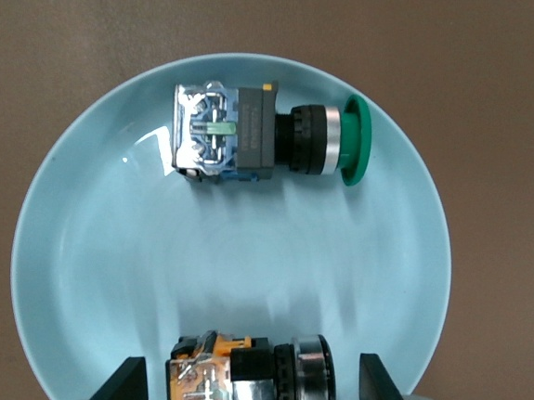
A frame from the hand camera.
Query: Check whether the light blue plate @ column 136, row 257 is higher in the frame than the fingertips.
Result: Yes
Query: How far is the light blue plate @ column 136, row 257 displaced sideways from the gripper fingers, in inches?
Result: Left: 2.1in
